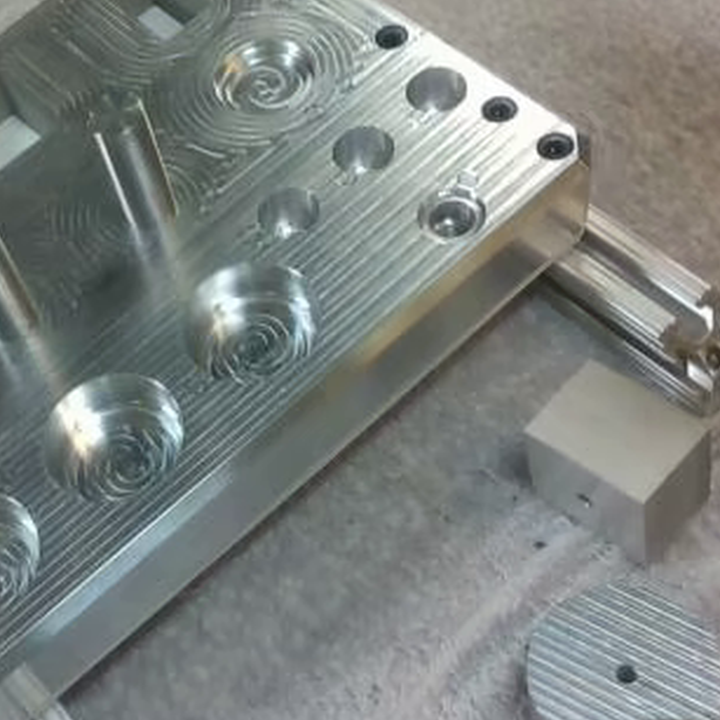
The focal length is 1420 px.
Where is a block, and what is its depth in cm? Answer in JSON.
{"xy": [622, 460], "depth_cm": 38.4}
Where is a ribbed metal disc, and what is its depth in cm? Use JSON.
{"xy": [622, 660], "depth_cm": 36.9}
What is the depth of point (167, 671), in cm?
42.1
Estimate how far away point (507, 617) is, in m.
0.409
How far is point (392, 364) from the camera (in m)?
0.411
